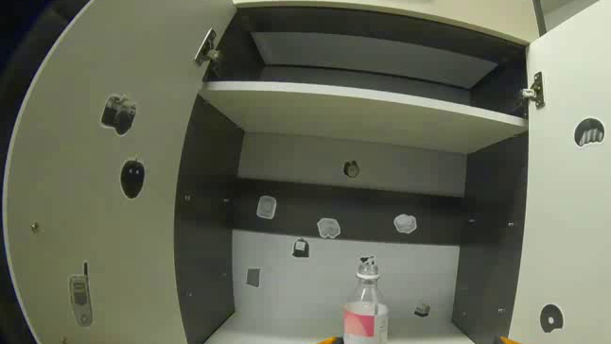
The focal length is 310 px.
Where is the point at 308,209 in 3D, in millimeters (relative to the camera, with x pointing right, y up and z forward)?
(6, -83, 601)

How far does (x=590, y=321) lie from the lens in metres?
0.14

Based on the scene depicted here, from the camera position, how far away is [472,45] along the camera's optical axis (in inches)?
15.87

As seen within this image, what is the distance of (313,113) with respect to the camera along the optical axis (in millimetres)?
480

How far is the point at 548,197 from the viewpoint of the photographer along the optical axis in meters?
0.26

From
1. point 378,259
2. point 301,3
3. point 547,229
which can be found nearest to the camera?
point 547,229

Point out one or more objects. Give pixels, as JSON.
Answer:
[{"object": "clear bottle", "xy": [366, 330]}]

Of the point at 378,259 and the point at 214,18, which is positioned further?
the point at 378,259

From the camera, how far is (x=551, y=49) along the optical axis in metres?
0.27

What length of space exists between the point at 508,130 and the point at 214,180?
48.8cm

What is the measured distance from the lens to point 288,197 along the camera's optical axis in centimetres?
61.1

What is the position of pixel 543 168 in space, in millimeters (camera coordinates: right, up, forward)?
(273, 13, 274)

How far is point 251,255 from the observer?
1.977 ft

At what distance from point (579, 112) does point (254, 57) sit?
22.38 inches

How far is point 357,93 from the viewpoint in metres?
0.38

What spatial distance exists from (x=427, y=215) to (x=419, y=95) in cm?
29.2

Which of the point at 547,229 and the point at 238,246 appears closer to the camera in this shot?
the point at 547,229

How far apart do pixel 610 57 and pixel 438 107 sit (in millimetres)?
233
